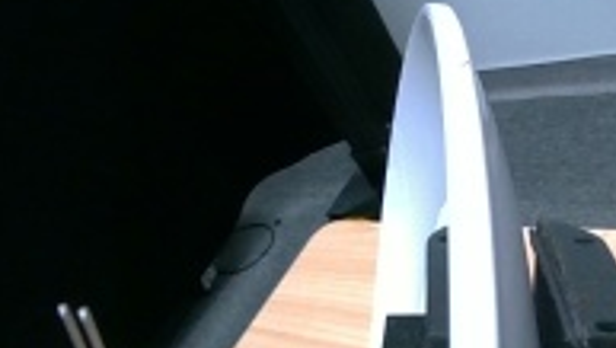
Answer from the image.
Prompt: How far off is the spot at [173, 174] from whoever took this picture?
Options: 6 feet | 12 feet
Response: 6 feet

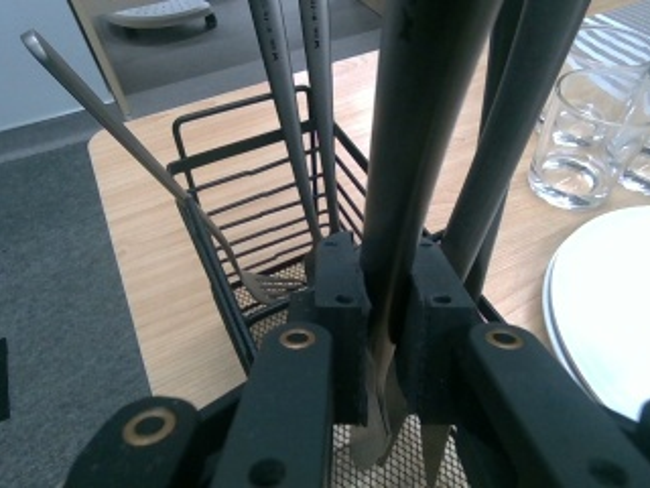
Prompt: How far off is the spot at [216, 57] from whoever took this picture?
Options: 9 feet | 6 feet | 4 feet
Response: 6 feet

